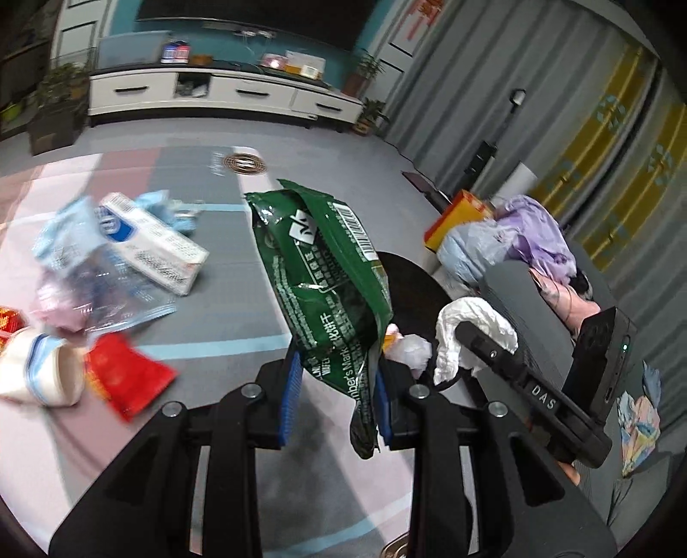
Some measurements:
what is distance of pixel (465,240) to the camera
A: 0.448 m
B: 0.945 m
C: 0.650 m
B
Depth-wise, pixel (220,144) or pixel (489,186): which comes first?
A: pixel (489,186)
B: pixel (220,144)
B
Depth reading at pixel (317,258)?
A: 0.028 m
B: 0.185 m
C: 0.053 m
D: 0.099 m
D
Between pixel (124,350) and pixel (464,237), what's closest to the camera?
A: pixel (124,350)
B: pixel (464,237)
A
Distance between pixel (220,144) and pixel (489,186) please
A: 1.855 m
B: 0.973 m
A
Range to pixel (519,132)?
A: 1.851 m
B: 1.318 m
B
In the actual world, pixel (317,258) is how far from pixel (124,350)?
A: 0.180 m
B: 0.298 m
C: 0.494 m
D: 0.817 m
A
